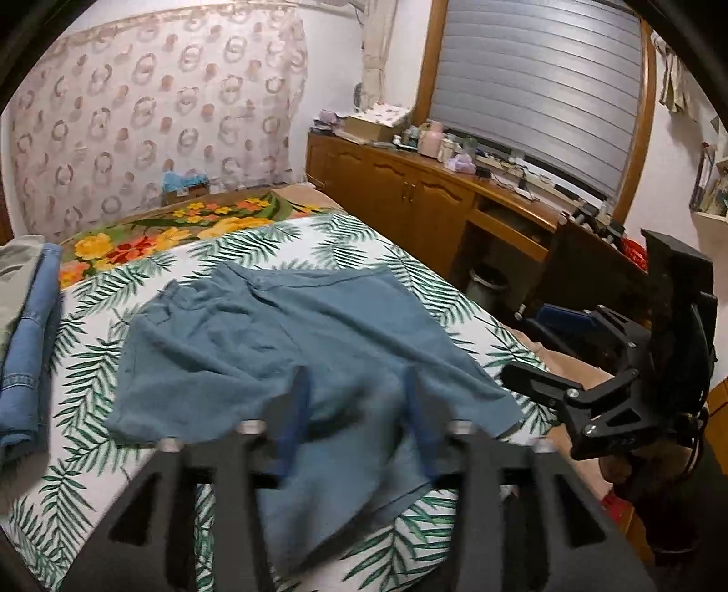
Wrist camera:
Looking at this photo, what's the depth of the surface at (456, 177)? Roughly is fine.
The surface at (456, 177) sits about 117 cm away.
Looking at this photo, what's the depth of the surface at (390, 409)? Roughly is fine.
The surface at (390, 409) sits about 21 cm away.
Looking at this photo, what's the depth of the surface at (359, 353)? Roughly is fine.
The surface at (359, 353) sits about 25 cm away.
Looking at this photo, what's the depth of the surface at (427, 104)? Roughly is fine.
The surface at (427, 104) sits about 149 cm away.
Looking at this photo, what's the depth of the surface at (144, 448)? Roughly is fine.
The surface at (144, 448) sits about 15 cm away.
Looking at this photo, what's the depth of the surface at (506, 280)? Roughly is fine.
The surface at (506, 280) sits about 140 cm away.
